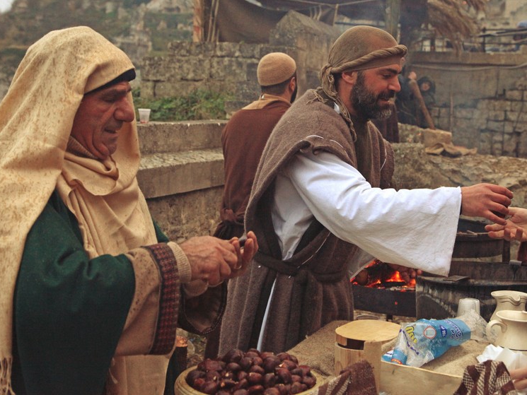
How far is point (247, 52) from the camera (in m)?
9.812
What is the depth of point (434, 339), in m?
2.354
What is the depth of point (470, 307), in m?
2.834
